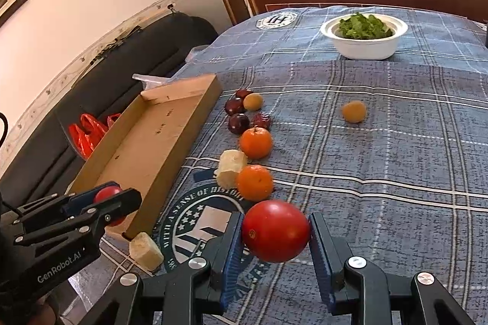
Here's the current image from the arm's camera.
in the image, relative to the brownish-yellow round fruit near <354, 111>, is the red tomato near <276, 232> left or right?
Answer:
Left.
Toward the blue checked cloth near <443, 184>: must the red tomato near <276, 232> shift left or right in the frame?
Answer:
Right.
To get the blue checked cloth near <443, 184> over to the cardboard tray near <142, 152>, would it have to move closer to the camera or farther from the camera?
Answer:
Farther.
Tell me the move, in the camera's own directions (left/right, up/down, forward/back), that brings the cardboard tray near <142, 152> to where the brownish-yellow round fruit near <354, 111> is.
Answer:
30.1 cm right / 4.3 cm up / 8.8 cm back.
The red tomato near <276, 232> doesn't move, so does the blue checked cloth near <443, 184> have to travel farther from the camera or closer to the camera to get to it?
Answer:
Closer.
